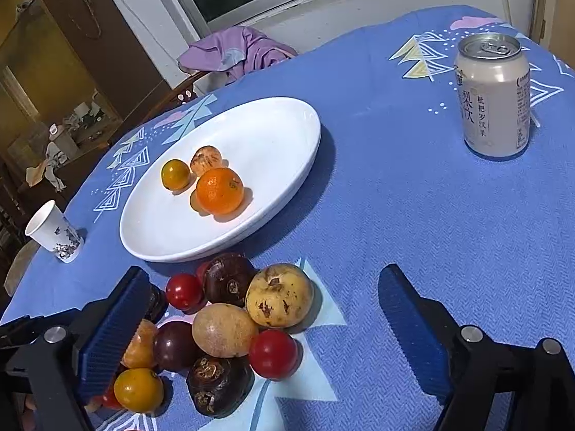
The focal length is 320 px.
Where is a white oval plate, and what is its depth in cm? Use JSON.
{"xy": [290, 151], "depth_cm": 34.6}
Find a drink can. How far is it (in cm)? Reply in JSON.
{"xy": [493, 95], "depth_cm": 17.7}
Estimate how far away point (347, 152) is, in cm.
31.2
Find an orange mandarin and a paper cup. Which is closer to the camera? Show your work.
Orange mandarin: at (218, 190), depth ≈ 28.8 cm
Paper cup: at (53, 231), depth ≈ 39.5 cm
Comparison: 28.8 < 39.5
Closer to the camera: orange mandarin
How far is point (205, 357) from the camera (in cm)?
19.0
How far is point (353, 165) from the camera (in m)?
0.295
